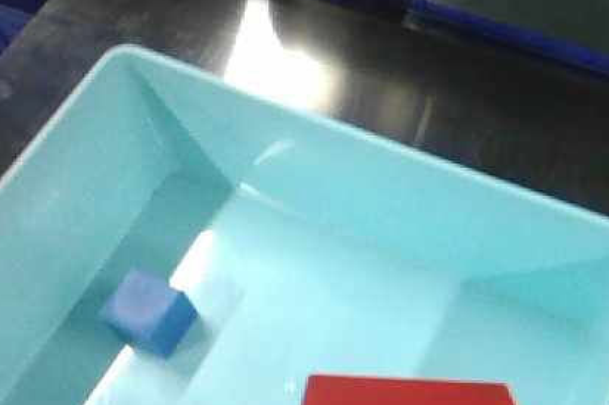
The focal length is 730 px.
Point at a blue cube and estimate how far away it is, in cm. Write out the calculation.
Location: (151, 314)
Endpoints: (115, 290), (181, 335)
Span in pixels = √((181 − 115)² + (335 − 290)²) = 80 px
Real span ≈ 4.4 cm
Depth = focal length × real span ÷ span in pixels = 730 × 4.4 ÷ 80 = 40.2 cm
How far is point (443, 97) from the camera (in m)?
0.519
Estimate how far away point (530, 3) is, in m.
0.459
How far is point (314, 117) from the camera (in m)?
0.385
